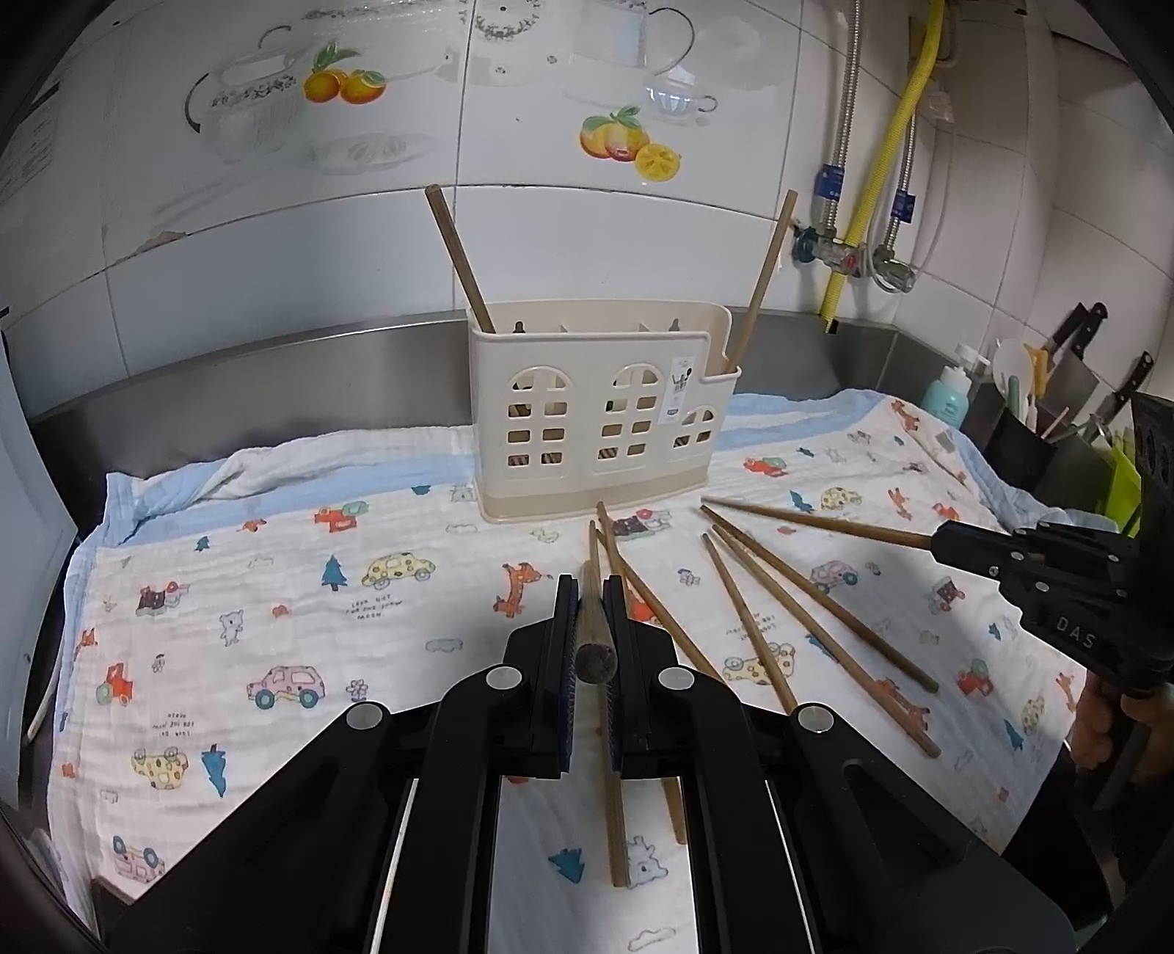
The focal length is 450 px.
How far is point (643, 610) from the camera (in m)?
0.28
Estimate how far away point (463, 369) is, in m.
0.36
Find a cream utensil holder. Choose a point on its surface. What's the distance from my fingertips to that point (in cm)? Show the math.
Where the fingertips would meet: at (591, 592), depth: about 13.1 cm
Cream utensil holder: at (602, 412), depth: about 28.8 cm
Forward = object depth - fingertip depth = 28.8 - 13.1 = 15.7 cm
Right of the fingertips: about 0.7 cm
Down from the fingertips: about -7.5 cm
Total distance = sqrt(forward^2 + right^2 + down^2) = sqrt(15.7^2 + 0.7^2 + (-7.5)^2) = 17.4 cm
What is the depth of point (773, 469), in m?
0.41
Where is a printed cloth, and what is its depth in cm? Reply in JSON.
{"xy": [243, 588], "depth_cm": 23.5}
